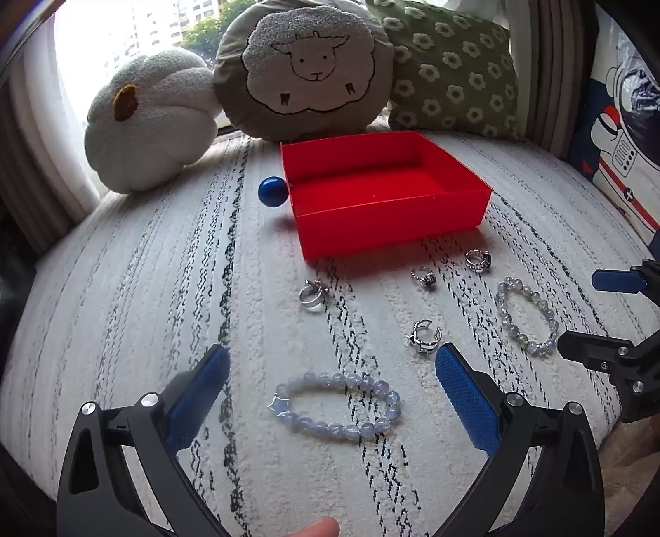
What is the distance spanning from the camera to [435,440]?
0.124m

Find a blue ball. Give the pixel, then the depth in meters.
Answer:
(272,191), 0.249 meters

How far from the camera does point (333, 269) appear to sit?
0.225 meters

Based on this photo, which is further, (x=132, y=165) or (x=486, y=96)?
(x=486, y=96)

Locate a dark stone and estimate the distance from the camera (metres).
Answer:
(423, 278), 0.208 metres

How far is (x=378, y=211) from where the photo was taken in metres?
0.201

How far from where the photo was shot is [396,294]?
0.202 m

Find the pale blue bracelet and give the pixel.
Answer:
(336, 407)

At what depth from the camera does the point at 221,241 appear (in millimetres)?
267

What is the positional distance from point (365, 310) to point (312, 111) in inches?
14.93

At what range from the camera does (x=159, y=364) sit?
0.172 metres

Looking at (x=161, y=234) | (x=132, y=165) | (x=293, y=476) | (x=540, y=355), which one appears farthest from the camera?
(x=132, y=165)

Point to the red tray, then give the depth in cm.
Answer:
(392, 231), 22.3 cm

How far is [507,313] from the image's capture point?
0.173 meters

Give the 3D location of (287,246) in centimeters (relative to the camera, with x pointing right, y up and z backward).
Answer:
(-4.1, 2.8, -24.9)

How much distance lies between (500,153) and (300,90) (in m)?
0.421

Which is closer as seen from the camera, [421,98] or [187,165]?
[421,98]

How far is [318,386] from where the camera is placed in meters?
0.157

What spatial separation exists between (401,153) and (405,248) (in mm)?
187

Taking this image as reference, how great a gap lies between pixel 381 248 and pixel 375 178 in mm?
135

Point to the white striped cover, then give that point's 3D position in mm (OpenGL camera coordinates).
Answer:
[144,310], at (-191, -37, -211)

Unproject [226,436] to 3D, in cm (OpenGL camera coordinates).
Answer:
(-6.9, -10.9, -13.5)
